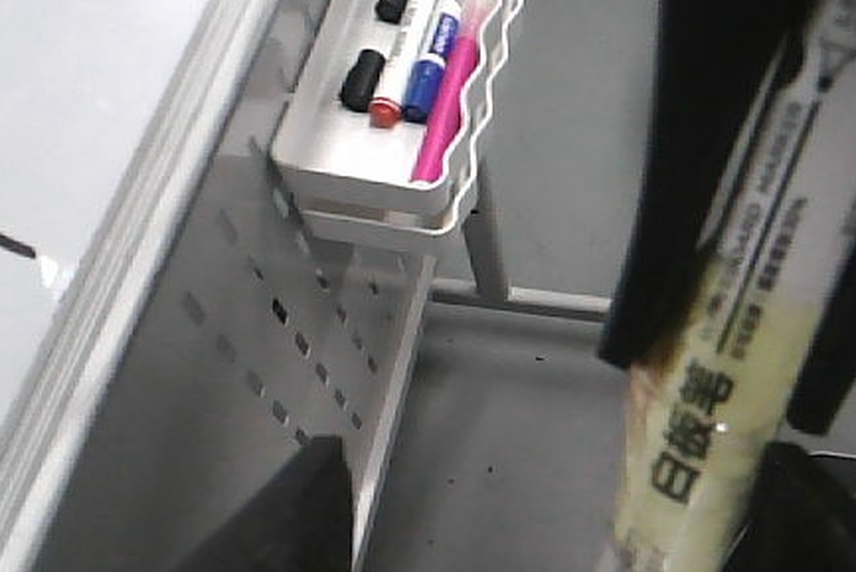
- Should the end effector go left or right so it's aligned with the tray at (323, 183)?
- left
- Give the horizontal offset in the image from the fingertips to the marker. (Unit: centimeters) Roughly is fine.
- right 2 cm
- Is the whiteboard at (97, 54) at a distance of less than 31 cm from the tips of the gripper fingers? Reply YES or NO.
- YES
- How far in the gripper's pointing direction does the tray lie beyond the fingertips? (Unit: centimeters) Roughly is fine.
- approx. 35 cm
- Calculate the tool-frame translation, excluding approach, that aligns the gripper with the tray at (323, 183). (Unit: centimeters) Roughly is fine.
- left 10 cm, down 7 cm
